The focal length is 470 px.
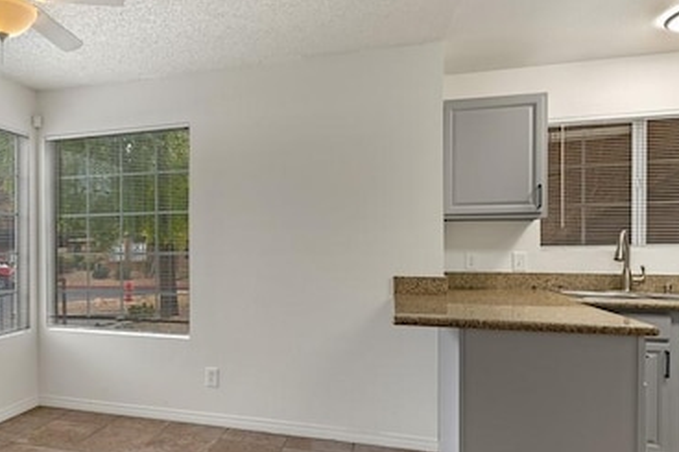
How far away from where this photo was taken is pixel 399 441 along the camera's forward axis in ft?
10.1

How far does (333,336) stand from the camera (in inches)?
123

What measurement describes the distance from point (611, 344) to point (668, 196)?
2.06 m

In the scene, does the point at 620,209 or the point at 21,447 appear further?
the point at 620,209

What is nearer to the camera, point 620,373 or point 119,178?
point 620,373

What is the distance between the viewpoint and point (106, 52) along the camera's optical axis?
2816 mm

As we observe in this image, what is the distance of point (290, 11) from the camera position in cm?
258

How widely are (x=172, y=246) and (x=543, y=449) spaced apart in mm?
2527

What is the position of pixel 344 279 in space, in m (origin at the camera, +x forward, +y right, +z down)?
(3.15, 0.00, 0.35)

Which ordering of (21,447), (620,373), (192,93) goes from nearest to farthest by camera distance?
1. (620,373)
2. (21,447)
3. (192,93)

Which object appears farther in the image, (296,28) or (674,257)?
(674,257)

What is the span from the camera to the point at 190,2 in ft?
7.76

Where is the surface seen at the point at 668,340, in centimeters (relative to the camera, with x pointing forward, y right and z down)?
(300, 174, 64)

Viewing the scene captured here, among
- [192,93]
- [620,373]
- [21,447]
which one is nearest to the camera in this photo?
[620,373]

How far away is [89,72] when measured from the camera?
310cm

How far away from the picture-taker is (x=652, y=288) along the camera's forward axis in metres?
3.56

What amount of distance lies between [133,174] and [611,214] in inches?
134

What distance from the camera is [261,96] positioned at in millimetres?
3237

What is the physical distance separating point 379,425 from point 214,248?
159 centimetres

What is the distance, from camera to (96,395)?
10.7 ft

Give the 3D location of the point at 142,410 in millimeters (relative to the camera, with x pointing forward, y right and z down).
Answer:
(3210, -1459, 1367)

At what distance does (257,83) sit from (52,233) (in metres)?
2.03

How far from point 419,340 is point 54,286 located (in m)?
2.80
